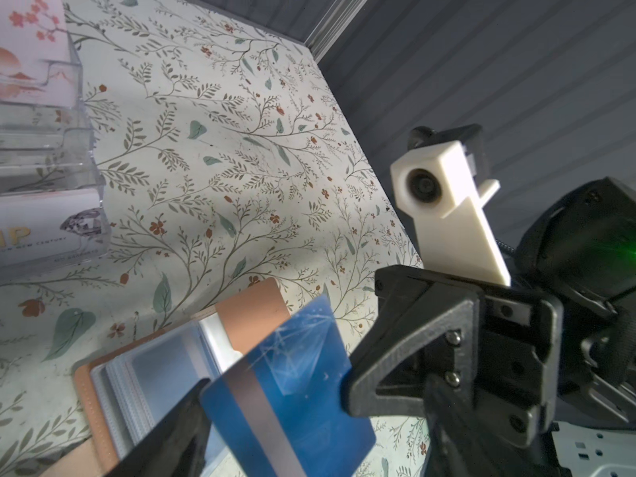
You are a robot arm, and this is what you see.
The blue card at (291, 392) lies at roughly 10.1 cm from the camera.
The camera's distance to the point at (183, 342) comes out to 20.7 cm.
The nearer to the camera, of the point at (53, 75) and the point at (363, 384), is the point at (363, 384).
